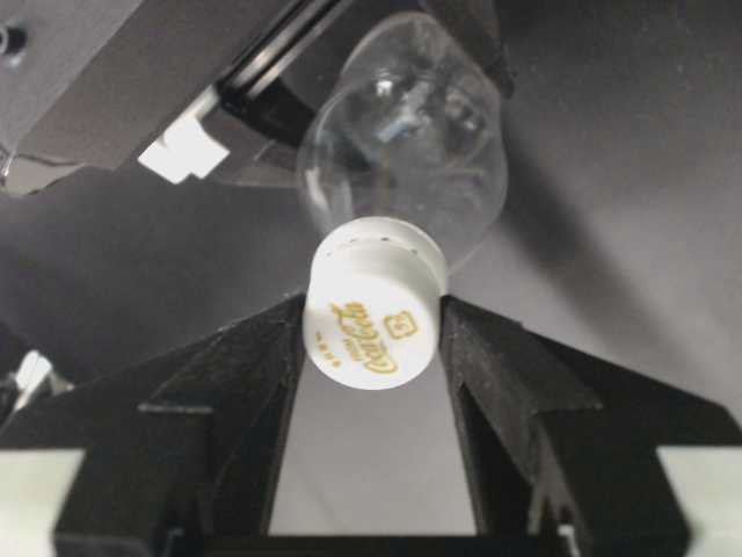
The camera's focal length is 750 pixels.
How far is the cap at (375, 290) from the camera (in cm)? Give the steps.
True span ≈ 3.8 cm
Opposite edges: (362, 389), (385, 218)
Apparent span = sqrt((385 - 362)^2 + (389 - 218)^2) = 173 px
Depth = focal length * true span / apparent span = 750 * 3.8 / 173 = 16.5 cm
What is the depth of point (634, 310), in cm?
36.0
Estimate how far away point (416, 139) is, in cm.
20.7
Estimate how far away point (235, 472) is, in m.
0.123
